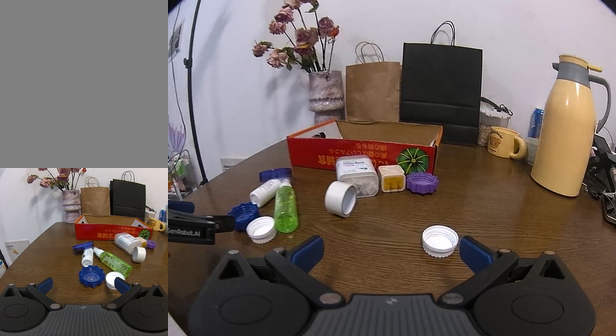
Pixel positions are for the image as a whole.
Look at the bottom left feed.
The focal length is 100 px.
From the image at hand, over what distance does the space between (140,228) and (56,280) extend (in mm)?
349

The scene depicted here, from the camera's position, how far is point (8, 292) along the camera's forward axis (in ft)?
0.216

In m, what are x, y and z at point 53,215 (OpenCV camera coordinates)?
(-0.255, -0.308, 0.738)

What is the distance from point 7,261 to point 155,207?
184.4 centimetres

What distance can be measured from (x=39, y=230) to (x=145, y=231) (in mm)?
825

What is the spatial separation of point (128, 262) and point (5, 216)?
3.803 ft

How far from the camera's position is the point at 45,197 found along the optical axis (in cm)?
65.8

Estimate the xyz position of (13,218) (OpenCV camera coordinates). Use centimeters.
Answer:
(-72.3, -34.9, 74.5)

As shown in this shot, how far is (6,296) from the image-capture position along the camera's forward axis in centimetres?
6.0

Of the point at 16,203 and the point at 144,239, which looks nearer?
the point at 144,239

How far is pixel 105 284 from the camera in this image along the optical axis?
19.3cm

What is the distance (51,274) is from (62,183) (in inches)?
22.76

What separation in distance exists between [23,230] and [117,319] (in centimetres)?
102.7

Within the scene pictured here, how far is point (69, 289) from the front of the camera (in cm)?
18.6

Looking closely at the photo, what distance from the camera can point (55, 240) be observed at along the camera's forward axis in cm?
40.8

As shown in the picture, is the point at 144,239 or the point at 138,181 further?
the point at 138,181

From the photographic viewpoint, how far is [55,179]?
0.510 meters

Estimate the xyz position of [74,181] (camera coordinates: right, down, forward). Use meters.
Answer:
(-0.075, -0.535, 0.589)

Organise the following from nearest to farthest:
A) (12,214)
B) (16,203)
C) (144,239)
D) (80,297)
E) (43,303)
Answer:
1. (43,303)
2. (80,297)
3. (144,239)
4. (16,203)
5. (12,214)

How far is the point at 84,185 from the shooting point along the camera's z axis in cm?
60.2

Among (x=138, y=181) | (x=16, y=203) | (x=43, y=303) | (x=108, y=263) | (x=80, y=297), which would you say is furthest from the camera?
(x=16, y=203)

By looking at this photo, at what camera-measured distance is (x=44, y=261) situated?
0.905 ft

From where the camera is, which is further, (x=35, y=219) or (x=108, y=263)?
(x=35, y=219)
